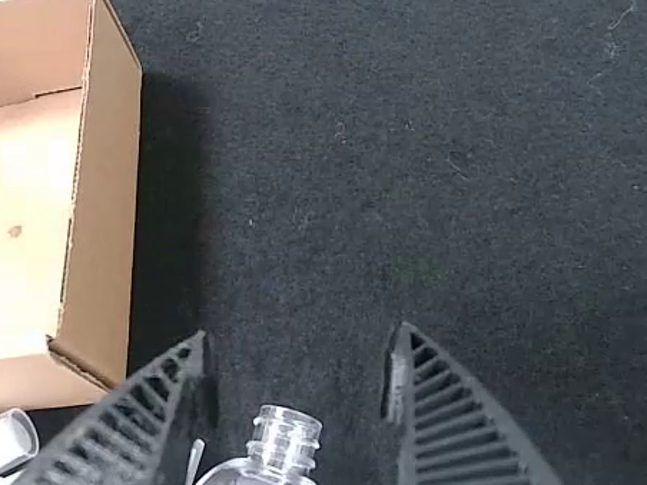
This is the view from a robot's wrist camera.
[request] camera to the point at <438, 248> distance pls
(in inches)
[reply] 8.9 inches
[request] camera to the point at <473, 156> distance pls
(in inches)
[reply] 9.5 inches
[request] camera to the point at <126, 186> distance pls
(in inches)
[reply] 9.7 inches
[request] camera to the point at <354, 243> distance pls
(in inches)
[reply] 9.1 inches
